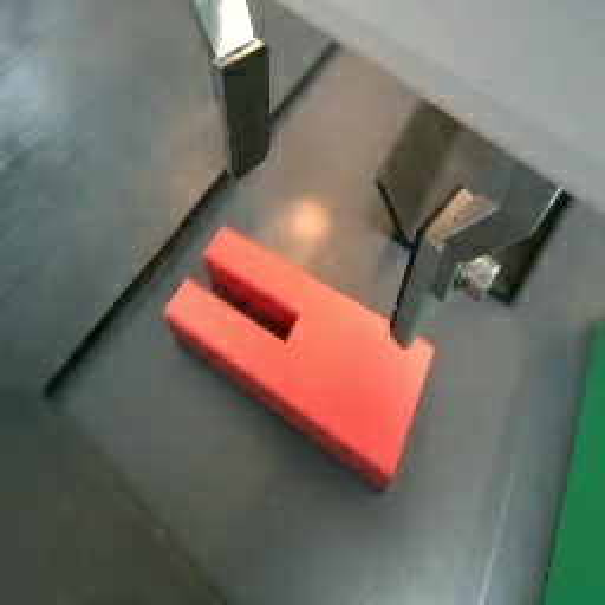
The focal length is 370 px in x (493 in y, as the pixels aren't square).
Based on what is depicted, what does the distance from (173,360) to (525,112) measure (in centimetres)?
22.3

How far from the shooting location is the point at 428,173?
286 mm

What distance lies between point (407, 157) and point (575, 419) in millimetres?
164

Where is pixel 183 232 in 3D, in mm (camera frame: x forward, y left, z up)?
(286, 87, 42)

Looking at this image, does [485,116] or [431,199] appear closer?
[485,116]

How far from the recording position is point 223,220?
0.292 metres

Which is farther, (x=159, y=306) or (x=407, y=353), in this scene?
(x=159, y=306)

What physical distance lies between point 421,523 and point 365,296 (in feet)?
0.365

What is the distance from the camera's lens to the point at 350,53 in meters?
0.389

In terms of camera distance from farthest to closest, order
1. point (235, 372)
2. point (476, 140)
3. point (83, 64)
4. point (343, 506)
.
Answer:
point (476, 140), point (83, 64), point (235, 372), point (343, 506)

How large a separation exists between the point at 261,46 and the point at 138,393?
0.558ft

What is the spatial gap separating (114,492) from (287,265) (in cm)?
13.7

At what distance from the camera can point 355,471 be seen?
0.204 metres

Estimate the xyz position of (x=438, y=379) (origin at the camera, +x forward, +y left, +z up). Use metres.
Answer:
(0.226, -0.088, -0.034)

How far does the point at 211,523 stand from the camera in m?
0.196

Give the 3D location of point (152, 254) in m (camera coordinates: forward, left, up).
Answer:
(0.265, 0.103, 0.027)

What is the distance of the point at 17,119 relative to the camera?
225mm

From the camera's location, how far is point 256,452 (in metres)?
0.212

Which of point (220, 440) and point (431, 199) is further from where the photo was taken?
point (431, 199)

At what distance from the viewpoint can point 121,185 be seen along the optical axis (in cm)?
25.6

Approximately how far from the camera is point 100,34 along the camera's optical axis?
25.5 centimetres

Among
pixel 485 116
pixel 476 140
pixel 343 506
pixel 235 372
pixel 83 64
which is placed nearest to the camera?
pixel 485 116

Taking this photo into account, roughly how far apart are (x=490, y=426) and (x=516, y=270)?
8.4 centimetres
